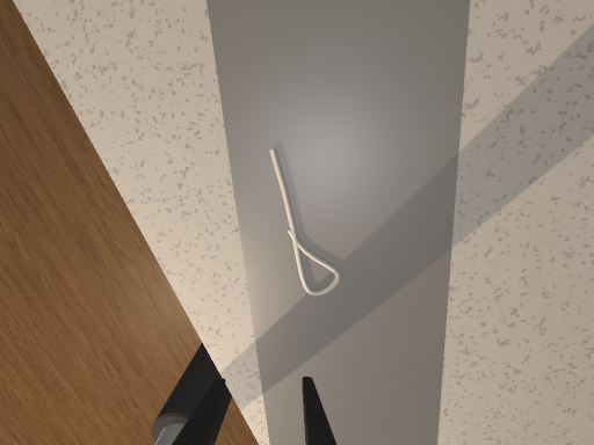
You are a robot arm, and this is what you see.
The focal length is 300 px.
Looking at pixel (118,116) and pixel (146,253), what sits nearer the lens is pixel (118,116).
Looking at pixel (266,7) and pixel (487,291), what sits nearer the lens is pixel (266,7).
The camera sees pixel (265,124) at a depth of 29.7 cm.
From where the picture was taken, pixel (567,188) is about 28.5 cm away.
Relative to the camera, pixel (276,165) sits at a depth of 30.1 cm.
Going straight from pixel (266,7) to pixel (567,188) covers 32.6 cm.
